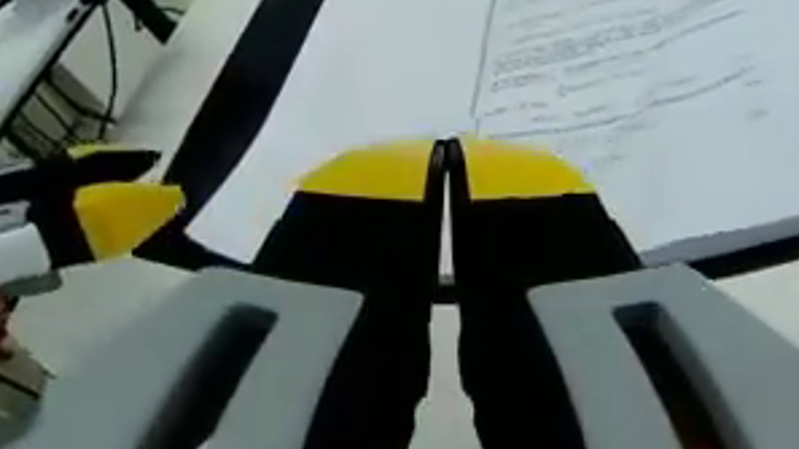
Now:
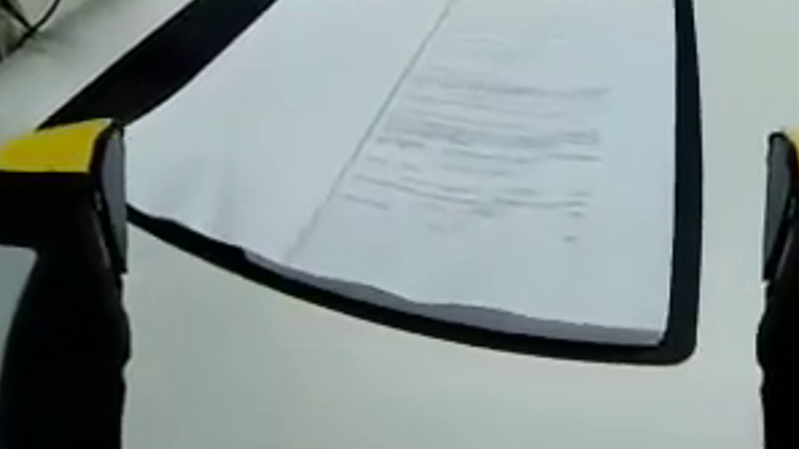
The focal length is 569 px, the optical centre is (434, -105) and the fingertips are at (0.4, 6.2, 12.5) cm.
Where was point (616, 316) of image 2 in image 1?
out of view
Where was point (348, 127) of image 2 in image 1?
[457, 87]
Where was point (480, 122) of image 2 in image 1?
[593, 23]
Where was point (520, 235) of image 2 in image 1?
[695, 133]
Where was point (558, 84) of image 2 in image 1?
out of view
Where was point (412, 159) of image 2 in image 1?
[535, 95]
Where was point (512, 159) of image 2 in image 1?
[646, 50]
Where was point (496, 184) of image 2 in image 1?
[638, 86]
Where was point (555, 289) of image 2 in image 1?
[764, 180]
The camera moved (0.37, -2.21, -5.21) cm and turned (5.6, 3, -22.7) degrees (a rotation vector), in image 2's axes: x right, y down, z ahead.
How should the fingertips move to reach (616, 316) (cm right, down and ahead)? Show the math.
Same point in image 1: out of view, so can't triangulate
Depth ≈ 18.3 cm
Right of the camera ≈ 7.7 cm
Down from the camera ≈ 17.8 cm
From the fingertips = (right, down, depth) - fingertips = (7.7, 17.8, 18.3) - (0.4, 6.2, 12.5) = (7.3, 11.6, 5.8) cm
Between the fingers? no
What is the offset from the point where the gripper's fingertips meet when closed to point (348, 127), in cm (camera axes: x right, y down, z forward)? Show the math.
Same point in image 1: (457, 87)
Lens distortion: too large to triangulate
Depth ≈ 34.1 cm
Right of the camera ≈ -5.5 cm
Down from the camera ≈ 14.9 cm
From the fingertips = (right, down, depth) - fingertips = (-5.5, 14.9, 34.1) - (0.4, 6.2, 12.5) = (-5.9, 8.7, 21.6) cm
Between the fingers? no
